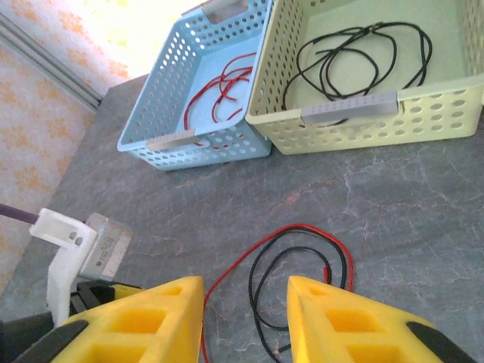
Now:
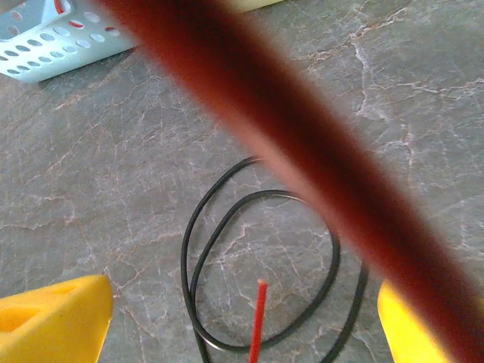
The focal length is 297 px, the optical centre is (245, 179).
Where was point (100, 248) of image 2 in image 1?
[197, 269]
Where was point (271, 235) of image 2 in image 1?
[296, 268]
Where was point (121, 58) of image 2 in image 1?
[221, 165]
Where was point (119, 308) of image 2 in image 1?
[206, 304]
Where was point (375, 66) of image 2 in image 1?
[353, 191]
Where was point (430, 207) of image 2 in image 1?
[372, 259]
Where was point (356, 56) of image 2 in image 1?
[345, 184]
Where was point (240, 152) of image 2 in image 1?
[284, 224]
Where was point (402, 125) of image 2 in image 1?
[363, 220]
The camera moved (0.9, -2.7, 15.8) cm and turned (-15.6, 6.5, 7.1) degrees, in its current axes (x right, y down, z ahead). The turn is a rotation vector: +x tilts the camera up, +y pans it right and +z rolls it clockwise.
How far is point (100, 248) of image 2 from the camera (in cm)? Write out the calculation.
In image 1: (197, 269)
Lens distortion: small
Without the rotation = (197, 269) rotated by (15.6, -6.5, -7.1) degrees = (171, 194)
Parallax in x = 171 - 100 = 71 px
Pixels from centre = 171 - 245 = -74 px
Depth = (focal length * move right - pixels from centre * move ahead) / parallax = (297 * 0.9 - (-74) * 15.8) / 71 = (267.3 - (-1169.2)) / 71 = 1436.5 / 71 = 20.2 cm
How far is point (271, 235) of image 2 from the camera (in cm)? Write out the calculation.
In image 1: (296, 268)
Lens distortion: small
Without the rotation = (296, 268) rotated by (15.6, -6.5, -7.1) degrees = (266, 180)
Parallax in y = 180 - 235 = -55 px
Pixels from centre = 180 - 179 = 1 px
Depth = (focal length * move down - pixels from centre * move ahead) / parallax = (297 * (-2.7) - 1 * 15.8) / (-55) = (-801.9 - 15.8) / (-55) = -817.7 / (-55) = 14.9 cm
